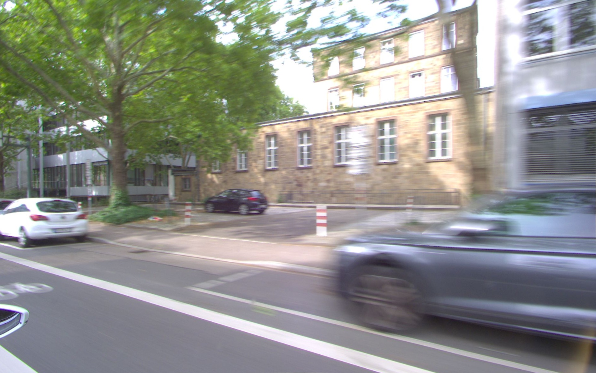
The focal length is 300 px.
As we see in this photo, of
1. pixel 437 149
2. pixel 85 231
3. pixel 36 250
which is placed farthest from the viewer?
pixel 437 149

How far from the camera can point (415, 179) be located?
862 inches

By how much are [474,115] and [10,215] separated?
14218 mm

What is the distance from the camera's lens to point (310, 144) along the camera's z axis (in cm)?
2656

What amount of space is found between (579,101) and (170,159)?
46229 mm

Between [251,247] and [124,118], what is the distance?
15.1m

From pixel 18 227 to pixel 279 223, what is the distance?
9.03 meters

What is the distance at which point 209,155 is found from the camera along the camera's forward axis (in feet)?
89.2

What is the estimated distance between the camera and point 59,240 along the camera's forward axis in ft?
35.0

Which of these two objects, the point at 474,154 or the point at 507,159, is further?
the point at 507,159

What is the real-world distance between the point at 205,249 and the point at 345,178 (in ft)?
56.5

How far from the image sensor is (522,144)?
393 inches

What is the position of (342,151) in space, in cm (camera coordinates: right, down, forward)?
(364, -316, 2491)

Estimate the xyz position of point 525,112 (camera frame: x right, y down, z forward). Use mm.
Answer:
(7360, -2480, 9890)

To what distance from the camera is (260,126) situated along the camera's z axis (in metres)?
15.1

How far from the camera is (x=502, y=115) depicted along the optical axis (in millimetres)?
10715

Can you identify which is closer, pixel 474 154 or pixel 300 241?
pixel 474 154

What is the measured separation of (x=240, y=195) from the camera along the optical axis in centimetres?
1767

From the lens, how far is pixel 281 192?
91.6 feet

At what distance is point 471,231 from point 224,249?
7.09 metres

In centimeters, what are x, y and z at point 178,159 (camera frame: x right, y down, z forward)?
(-1856, -486, 4733)

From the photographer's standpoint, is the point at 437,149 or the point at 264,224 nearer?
the point at 264,224

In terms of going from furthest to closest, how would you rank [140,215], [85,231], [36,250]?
[140,215], [85,231], [36,250]
